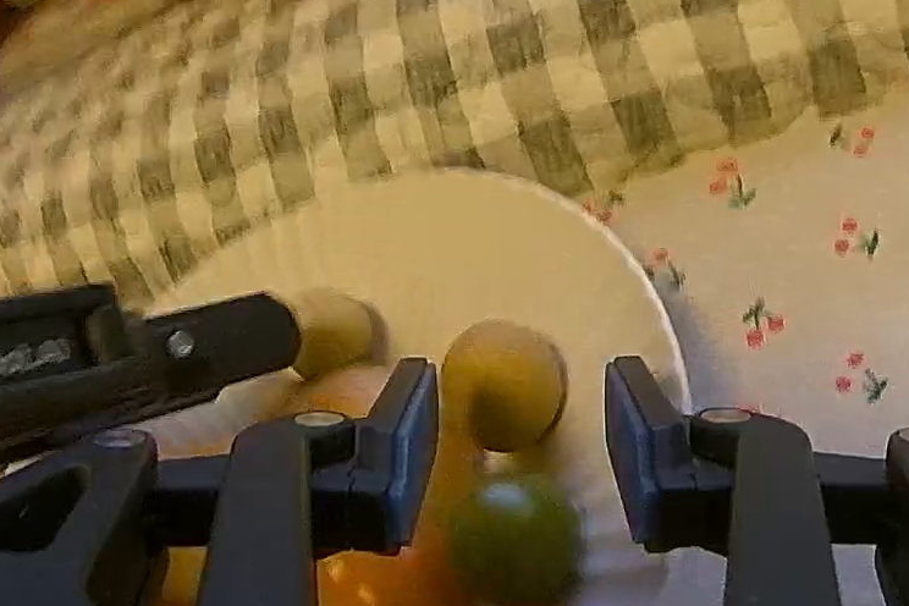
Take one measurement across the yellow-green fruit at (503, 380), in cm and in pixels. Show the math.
True size ≈ 3.0 cm
Opposite edges: (503, 321), (503, 451)
Size in pixels = 451 - 321 = 130 px
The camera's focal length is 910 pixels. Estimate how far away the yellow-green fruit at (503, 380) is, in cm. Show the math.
Distance = focal length · true size / size in pixels = 910 · 3.0 / 130 = 21.0 cm
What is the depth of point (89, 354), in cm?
13.8
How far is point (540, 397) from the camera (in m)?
0.198
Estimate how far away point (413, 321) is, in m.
0.246
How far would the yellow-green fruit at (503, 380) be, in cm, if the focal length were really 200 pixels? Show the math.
Distance = focal length · true size / size in pixels = 200 · 3.0 / 130 = 4.6 cm
